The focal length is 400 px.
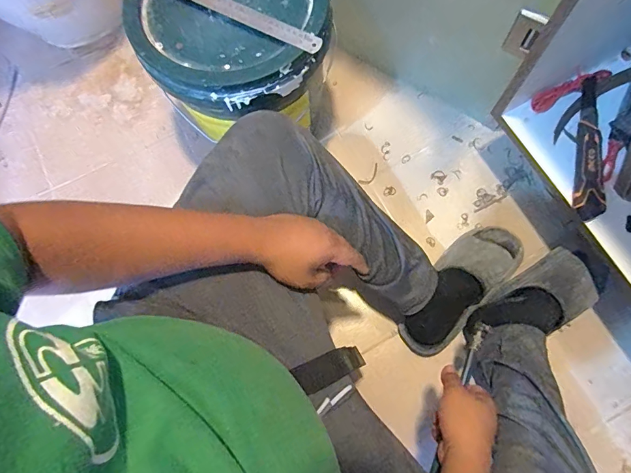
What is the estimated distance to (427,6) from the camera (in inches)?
42.25

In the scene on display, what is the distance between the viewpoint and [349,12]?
47.07 inches

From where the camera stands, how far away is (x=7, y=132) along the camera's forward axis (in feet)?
3.106

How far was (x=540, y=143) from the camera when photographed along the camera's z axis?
672 mm

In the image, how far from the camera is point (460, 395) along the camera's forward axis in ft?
1.612

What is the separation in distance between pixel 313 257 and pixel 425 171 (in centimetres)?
47.9

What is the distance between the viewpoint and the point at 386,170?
0.856 m

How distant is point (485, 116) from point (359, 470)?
0.733 m

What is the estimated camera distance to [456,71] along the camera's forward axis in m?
0.871

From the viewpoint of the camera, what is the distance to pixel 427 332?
0.719 metres

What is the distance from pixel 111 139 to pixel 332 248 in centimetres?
70.5

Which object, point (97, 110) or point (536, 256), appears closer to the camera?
point (536, 256)

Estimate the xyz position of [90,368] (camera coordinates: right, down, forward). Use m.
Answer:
(-0.126, 0.073, 0.240)

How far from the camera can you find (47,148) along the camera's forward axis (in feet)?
3.075

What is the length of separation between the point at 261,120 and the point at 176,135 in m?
0.458

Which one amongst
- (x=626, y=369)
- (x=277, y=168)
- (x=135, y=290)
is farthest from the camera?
(x=626, y=369)

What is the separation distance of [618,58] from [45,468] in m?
0.946

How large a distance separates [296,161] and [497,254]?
16.53 inches

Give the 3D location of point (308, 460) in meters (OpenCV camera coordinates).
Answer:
(-0.004, 0.169, 0.320)

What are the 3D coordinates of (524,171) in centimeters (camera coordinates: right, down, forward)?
(44.9, -14.2, 83.2)

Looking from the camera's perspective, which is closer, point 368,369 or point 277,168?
point 277,168

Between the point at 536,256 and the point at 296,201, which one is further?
the point at 536,256

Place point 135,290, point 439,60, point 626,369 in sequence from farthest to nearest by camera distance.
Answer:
point 439,60 > point 626,369 > point 135,290
